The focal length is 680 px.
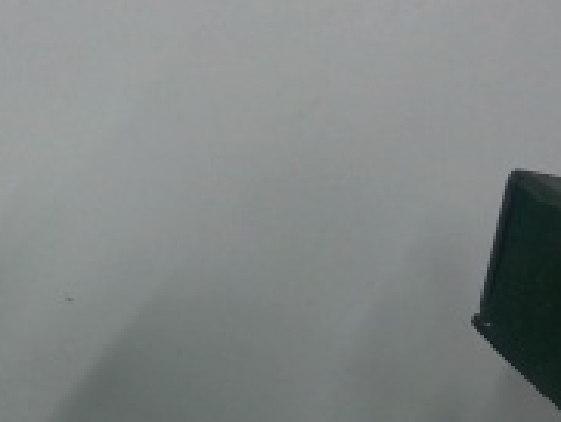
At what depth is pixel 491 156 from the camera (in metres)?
0.14

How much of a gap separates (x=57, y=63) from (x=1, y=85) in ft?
0.05

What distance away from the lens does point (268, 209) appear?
0.14 meters

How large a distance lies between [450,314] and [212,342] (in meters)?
0.04

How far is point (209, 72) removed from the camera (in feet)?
0.50

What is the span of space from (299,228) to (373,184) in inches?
0.69

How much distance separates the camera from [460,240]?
0.13 metres

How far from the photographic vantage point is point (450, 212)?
13.4 centimetres

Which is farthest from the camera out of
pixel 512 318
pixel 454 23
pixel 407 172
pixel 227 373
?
pixel 454 23

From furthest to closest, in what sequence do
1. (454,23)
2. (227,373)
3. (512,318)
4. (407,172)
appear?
(454,23)
(407,172)
(227,373)
(512,318)

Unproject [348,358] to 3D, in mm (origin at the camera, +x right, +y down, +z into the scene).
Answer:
(11, 25, 119)

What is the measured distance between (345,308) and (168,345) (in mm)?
32

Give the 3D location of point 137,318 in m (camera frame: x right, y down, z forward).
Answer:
(-0.027, 0.020, 0.122)

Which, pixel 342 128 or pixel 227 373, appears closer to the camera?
pixel 227 373

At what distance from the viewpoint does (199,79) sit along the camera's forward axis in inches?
6.00

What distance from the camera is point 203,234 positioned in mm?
132

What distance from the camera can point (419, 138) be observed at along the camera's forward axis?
0.14 meters

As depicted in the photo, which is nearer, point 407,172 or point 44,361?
point 44,361

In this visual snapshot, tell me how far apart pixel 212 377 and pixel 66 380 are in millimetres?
26

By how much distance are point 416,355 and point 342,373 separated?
1.3 cm

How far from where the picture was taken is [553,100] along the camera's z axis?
14.8 centimetres

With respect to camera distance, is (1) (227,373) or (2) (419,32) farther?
(2) (419,32)

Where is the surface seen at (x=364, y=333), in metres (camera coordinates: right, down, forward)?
(0.014, 0.022, 0.121)
